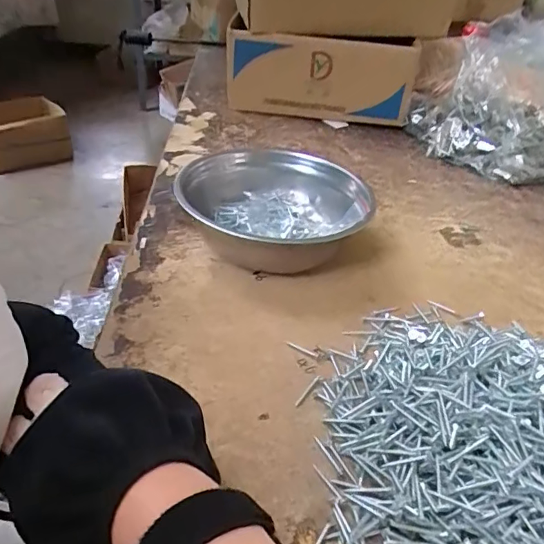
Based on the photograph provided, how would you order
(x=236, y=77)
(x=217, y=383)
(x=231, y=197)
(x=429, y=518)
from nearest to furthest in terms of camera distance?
(x=429, y=518) → (x=217, y=383) → (x=231, y=197) → (x=236, y=77)

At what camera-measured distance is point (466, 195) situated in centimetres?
70.6

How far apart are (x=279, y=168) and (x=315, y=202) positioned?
0.060 meters

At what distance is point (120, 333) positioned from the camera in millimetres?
413

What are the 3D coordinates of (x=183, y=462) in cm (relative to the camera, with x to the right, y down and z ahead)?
(-4.0, 8.7, 22.6)

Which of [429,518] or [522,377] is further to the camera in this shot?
[522,377]

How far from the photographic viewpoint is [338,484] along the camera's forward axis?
326 mm

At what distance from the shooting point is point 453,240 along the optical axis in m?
0.594

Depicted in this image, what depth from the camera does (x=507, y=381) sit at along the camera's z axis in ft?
1.173

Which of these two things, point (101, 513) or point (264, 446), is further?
point (264, 446)

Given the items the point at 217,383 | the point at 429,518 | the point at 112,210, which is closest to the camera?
the point at 429,518

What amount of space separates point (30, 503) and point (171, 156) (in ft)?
1.878

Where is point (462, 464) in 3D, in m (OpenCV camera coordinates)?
(0.124, 0.126, 0.324)

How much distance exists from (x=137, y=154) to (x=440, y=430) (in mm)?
2447

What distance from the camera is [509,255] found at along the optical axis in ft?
1.923

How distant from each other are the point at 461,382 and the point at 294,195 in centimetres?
31.5

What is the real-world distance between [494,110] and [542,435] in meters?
0.578

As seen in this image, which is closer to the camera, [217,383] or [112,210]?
[217,383]

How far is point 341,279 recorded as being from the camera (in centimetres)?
50.9

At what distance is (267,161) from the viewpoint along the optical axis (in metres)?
0.598

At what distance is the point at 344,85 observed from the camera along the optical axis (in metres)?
0.915

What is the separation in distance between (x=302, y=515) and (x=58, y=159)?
7.805 feet

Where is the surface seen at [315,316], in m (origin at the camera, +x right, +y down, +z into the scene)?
(0.041, 0.041, 0.459)
